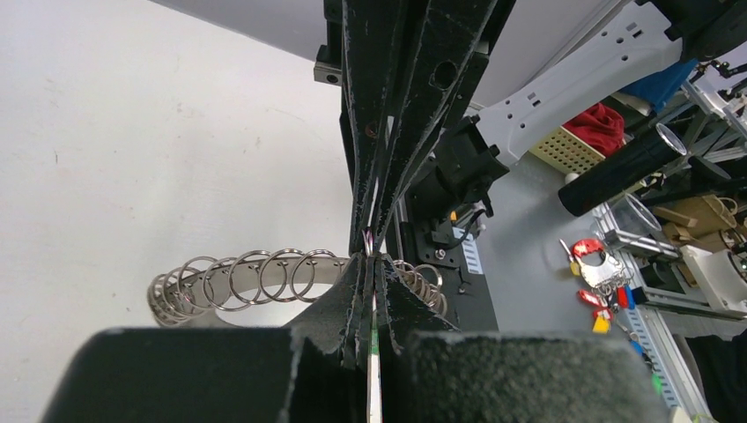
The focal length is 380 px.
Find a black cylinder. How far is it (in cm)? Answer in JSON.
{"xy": [654, 149], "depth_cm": 63.7}
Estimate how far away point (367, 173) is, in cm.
15.3
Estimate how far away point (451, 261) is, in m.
0.520
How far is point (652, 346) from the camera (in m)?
0.656
